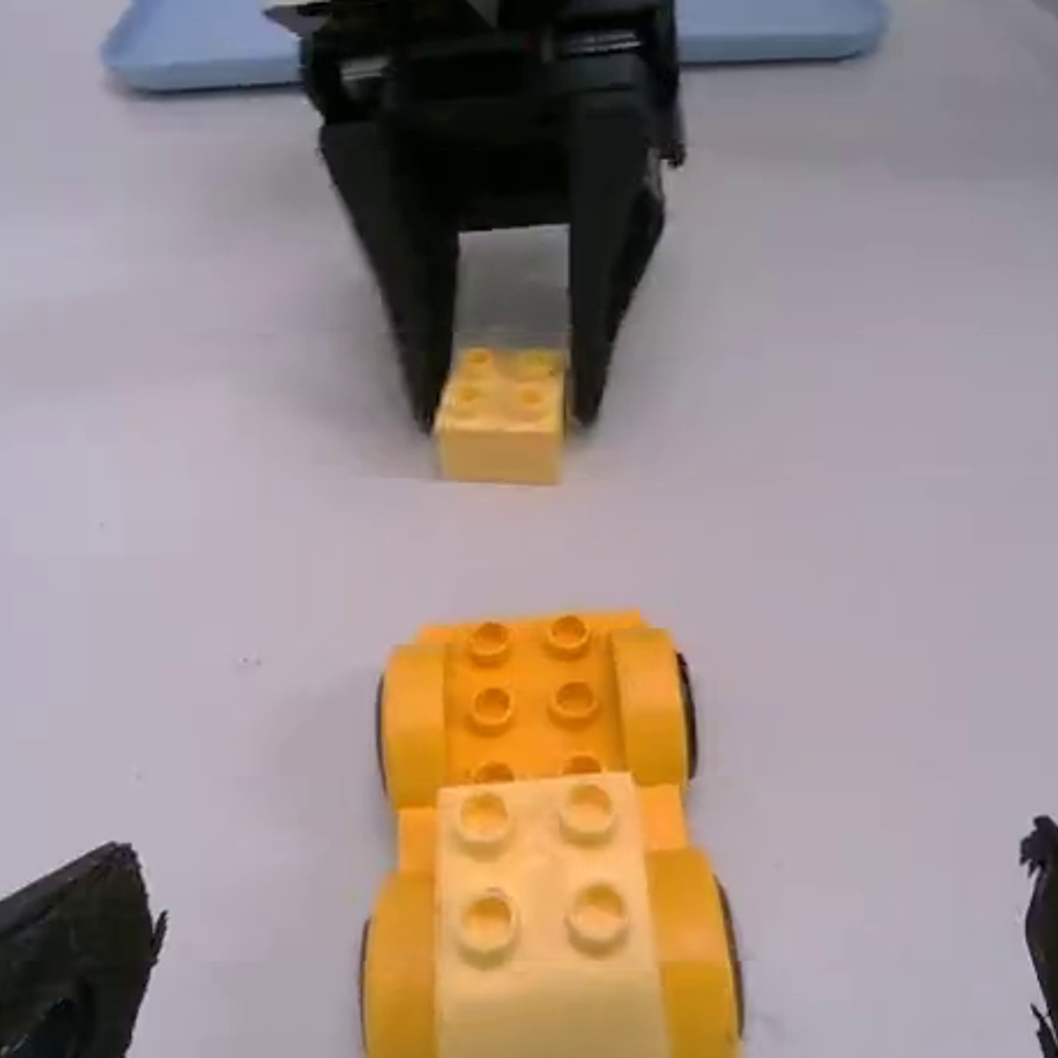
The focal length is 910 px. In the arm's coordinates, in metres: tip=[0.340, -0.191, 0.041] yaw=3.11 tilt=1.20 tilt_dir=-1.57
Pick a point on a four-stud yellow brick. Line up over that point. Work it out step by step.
Four-stud yellow brick: at (500, 446)
Where the gripper would land: (614, 1008)
Gap right in the image ≈ -0.029 m
Gap up in the image ≈ 0.145 m
Image right, in the arm's axes = (cos(yaw), sin(yaw)) = (cos(3.11), sin(3.11)) = (-1.000, 0.032)
Image up, in the arm's axes = (-sin(yaw), cos(yaw)) = (-0.032, -1.000)
Move = gap right · image right + gap up · image up = -0.029 · (-1.000, 0.032) + 0.145 · (-0.032, -1.000) = (0.024, -0.146) m
Target = tip + move = (0.340, -0.191) + (0.024, -0.146) = (0.364, -0.337) m
Length of the move = √(0.024² + (-0.146)²) = 0.148 m
Already lined up (within 0.02 m)? 0.148 ≥ 0.02, so no
